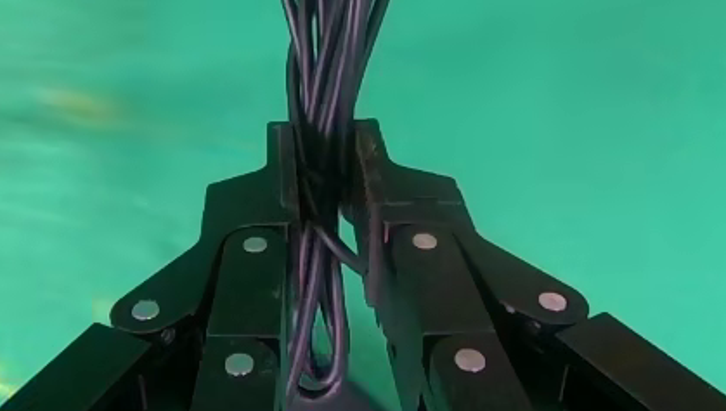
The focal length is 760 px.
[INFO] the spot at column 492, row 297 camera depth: 10.8 centimetres.
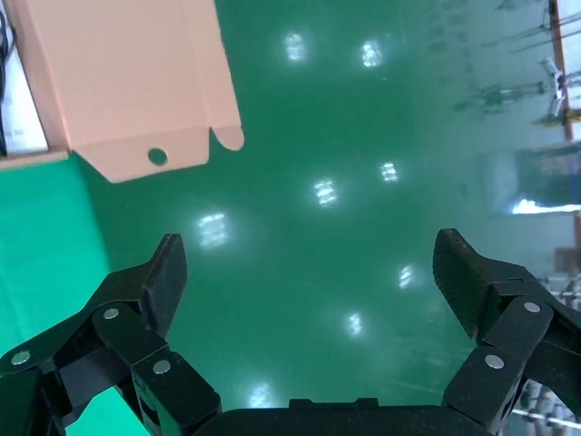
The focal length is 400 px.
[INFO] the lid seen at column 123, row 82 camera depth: 46.8 centimetres.
